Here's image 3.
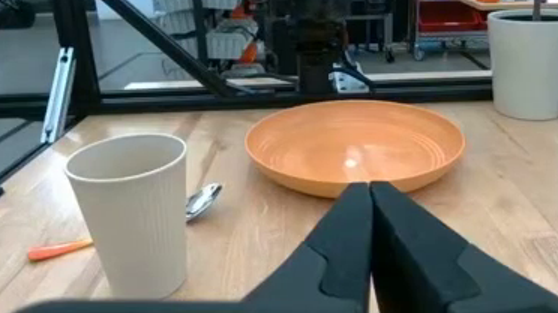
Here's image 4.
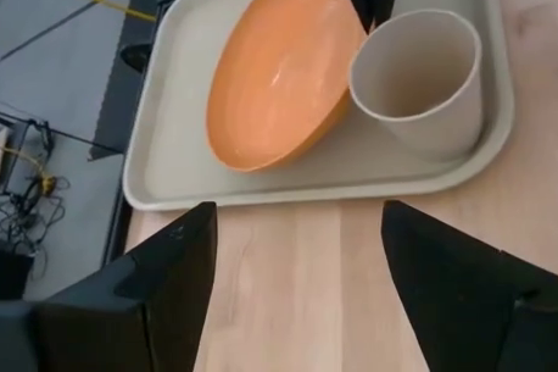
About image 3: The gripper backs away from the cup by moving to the right.
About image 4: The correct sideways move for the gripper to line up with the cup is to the right.
